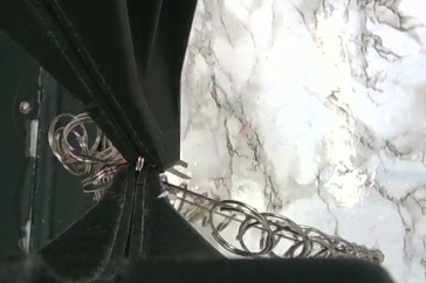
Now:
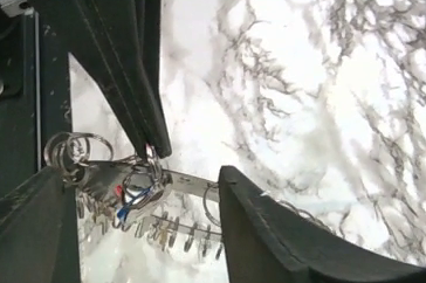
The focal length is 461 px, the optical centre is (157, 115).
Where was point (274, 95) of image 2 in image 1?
[385, 31]
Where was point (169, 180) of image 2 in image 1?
moved
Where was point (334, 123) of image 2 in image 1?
out of view
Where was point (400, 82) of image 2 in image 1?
out of view
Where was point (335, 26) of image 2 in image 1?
out of view
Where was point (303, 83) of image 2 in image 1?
out of view
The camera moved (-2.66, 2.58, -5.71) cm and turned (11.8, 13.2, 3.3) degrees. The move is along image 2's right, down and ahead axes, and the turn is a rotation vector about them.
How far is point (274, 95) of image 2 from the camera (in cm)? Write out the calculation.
Match in image 1: (385, 31)
Lens distortion: small
With the camera's turn undone = (385, 31) rotated by (-11.8, -13.2, -3.3) degrees = (260, 121)
Shift in y = 121 - 95 = 26 px
Pixels from centre = 121 - 115 = 6 px
Depth = (focal length * move down - pixels from centre * move ahead) / shift = (461 * 2.58 - 6 * (-5.71)) / 26 = (1189.38 - (-34.26)) / 26 = 1223.64 / 26 = 47.1 cm
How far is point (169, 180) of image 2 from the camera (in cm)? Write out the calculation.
Match in image 1: it moved, so can't triangulate
Estimated depth ≈ 19.0 cm
